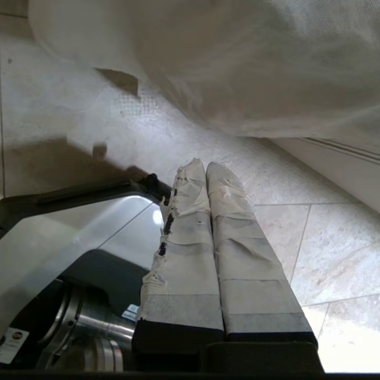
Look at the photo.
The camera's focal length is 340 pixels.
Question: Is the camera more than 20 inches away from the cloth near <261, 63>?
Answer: Nope.

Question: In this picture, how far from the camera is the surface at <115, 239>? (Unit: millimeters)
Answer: Looks like 450 millimeters.

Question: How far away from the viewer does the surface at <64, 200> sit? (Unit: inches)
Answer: Roughly 17.1 inches.

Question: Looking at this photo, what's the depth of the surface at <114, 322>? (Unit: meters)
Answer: Somewhere near 0.535 meters.

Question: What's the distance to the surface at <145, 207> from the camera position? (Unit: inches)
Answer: 17.8 inches or so.

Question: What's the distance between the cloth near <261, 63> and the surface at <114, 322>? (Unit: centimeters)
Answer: roughly 44.6 centimeters

